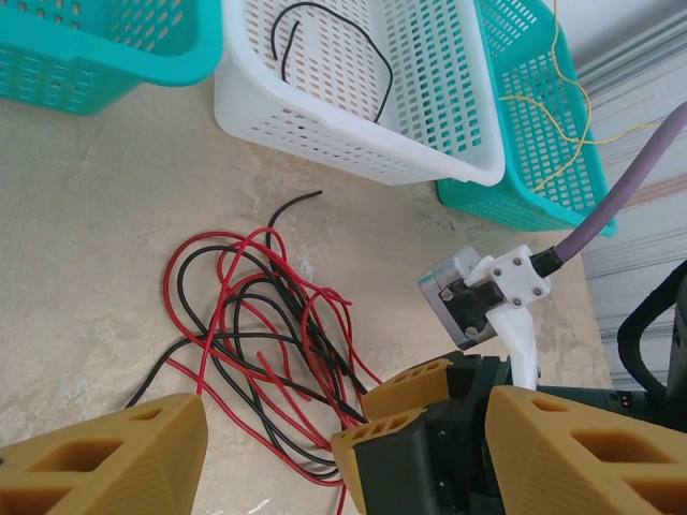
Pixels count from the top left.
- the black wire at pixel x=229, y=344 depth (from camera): 10.8 inches.
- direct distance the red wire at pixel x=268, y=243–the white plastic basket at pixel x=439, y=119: 8.6 inches.
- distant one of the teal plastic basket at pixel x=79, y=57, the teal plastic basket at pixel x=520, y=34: The teal plastic basket at pixel x=520, y=34.
